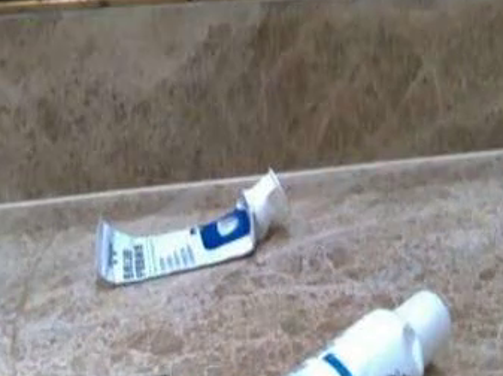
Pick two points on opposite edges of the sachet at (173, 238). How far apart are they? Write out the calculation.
Real size ≈ 14.4 cm
Opposite edges: (97, 262), (285, 204)
Size in the image = √((285 − 97)² + (262 − 204)²) = 197 px
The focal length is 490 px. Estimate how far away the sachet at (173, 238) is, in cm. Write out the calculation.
Depth = focal length × real size ÷ size in the image = 490 × 14.4 ÷ 197 = 35.8 cm
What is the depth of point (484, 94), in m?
0.475
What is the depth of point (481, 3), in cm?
44.9
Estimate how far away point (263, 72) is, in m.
0.437
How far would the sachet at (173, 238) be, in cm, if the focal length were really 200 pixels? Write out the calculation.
Depth = focal length × real size ÷ size in the image = 200 × 14.4 ÷ 197 = 14.6 cm
